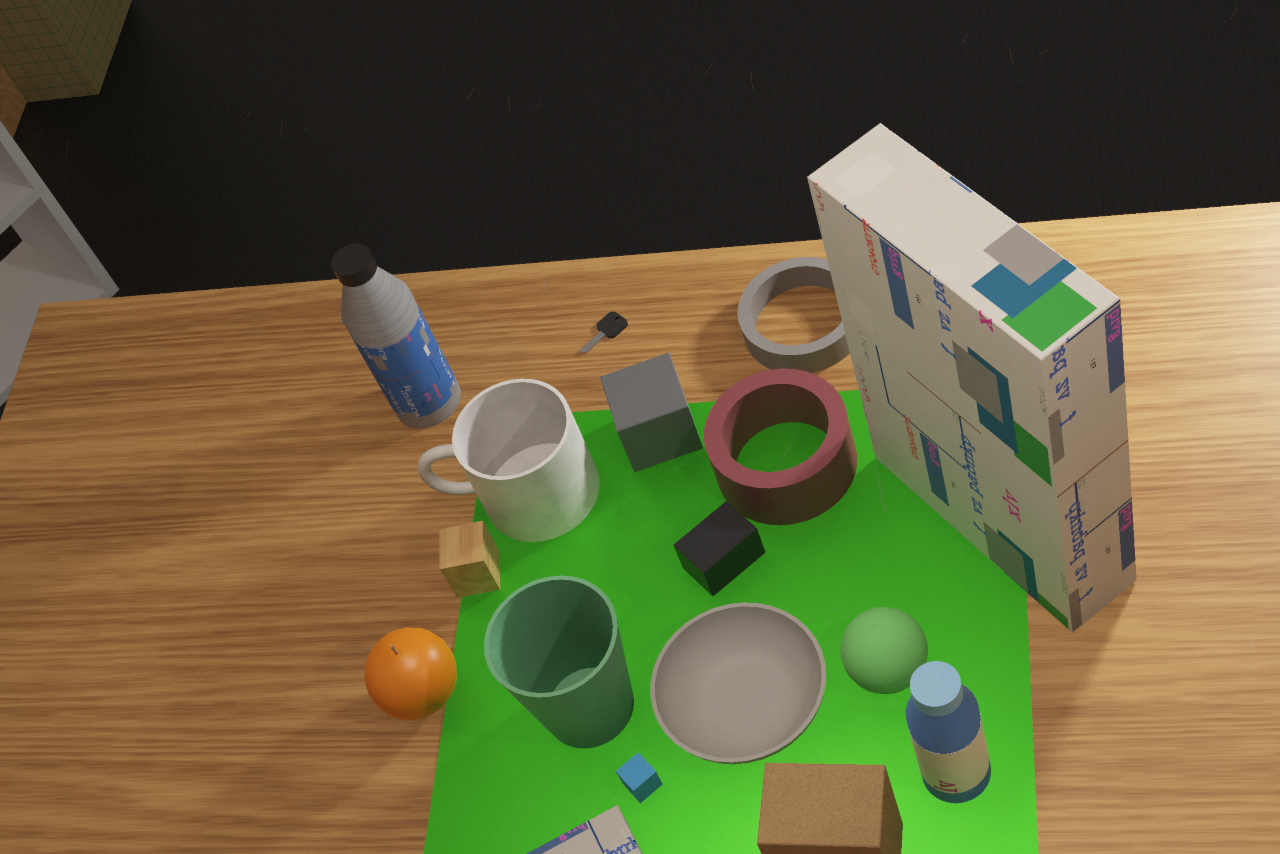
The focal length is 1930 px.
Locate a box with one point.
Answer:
(828, 810)

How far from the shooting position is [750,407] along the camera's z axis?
1.395 meters

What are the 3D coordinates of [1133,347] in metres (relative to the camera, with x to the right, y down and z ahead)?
(0.355, -0.057, 1.387)

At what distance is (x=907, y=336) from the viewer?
46.30 inches

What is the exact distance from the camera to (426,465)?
4.580 feet

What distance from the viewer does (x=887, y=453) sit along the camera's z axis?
135.3cm

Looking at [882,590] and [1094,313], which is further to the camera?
[882,590]

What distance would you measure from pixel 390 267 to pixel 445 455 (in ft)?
5.220

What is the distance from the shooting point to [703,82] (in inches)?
118.55

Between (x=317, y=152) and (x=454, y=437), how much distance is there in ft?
6.065

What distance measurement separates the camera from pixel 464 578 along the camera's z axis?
137.8 centimetres

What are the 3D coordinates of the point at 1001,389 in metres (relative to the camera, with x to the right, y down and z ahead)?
(0.207, -0.021, 1.104)

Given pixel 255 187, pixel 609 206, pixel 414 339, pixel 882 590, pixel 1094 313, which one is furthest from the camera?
pixel 255 187

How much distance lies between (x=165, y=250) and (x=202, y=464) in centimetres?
162.9

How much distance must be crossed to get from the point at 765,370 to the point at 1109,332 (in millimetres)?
428

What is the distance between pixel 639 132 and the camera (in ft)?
9.778

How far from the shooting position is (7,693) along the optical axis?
144.5 centimetres

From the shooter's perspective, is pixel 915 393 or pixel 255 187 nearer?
pixel 915 393
